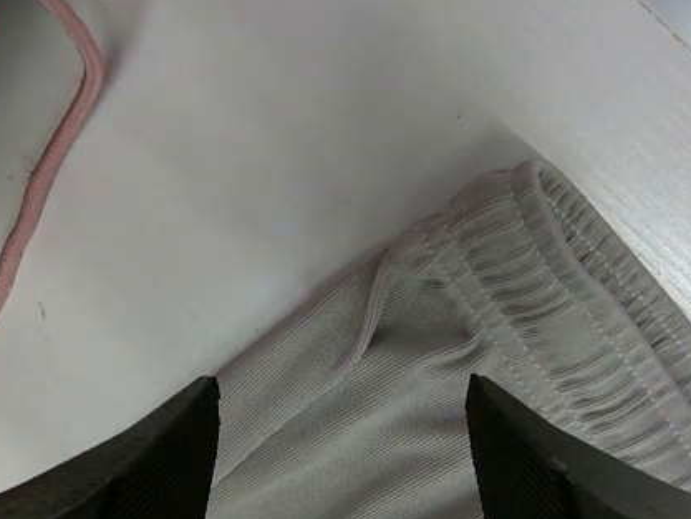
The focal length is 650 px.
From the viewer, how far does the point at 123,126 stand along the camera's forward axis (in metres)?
0.20

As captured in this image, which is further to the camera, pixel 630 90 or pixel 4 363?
pixel 4 363

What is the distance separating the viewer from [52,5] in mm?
155

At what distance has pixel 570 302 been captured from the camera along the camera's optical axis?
0.562ft

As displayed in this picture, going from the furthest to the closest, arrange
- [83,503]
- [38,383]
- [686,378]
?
[38,383]
[686,378]
[83,503]

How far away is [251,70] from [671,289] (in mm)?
131

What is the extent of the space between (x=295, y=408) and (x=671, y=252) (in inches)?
4.54

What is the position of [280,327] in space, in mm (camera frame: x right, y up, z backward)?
(-19, -21, -194)

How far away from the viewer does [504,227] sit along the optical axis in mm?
171

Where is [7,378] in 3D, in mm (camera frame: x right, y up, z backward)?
(-115, -41, -217)

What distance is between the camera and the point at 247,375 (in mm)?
198

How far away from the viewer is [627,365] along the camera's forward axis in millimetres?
171

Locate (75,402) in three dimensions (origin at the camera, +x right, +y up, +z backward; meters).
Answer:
(-0.091, -0.048, -0.214)

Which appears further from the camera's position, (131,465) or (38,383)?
(38,383)

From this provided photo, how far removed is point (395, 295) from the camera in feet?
0.60

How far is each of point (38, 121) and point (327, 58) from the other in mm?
91

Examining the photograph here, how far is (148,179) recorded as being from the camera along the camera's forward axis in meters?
0.20

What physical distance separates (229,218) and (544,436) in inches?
4.68

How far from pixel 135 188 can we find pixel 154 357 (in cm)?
5.3

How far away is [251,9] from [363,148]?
4.9 cm

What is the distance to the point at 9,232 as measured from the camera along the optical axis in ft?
0.68

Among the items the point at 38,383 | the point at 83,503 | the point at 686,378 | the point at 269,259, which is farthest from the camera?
the point at 38,383
